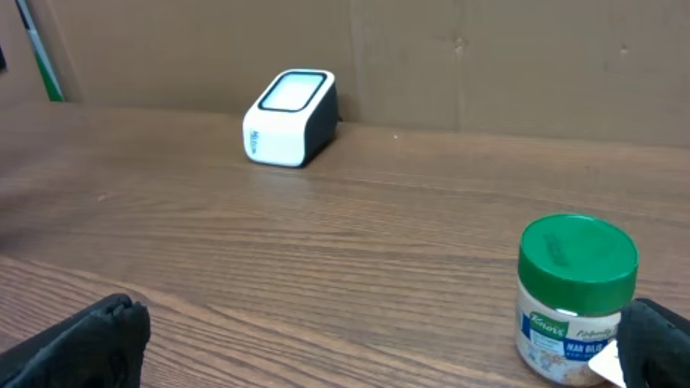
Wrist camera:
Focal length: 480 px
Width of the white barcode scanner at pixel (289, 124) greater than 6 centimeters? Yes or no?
yes
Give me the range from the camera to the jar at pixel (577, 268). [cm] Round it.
26 centimeters
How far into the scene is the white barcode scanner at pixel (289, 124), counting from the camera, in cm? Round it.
57 centimeters
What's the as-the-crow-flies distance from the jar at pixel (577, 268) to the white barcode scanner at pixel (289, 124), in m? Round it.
0.39 meters
